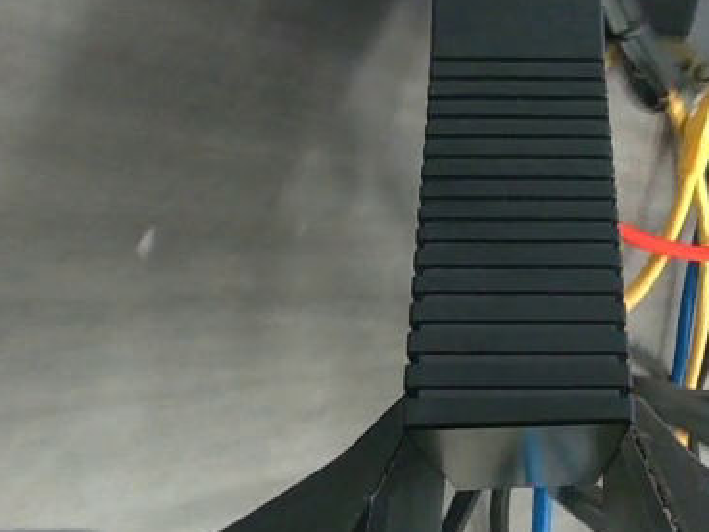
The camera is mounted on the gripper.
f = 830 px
farther item, the spot at pixel column 346, row 114 vs the spot at pixel column 18, row 183: spot at pixel column 346, row 114
range to the spot at pixel column 346, row 264 (meters): 0.20
the spot at pixel column 152, row 177 or the spot at pixel column 642, row 100 in front: spot at pixel column 152, row 177
depth reading for the spot at pixel column 43, row 321 (meters): 0.16
Euclidean distance the spot at pixel column 275, row 271 to the spot at pixel column 152, row 177 (meters): 0.04
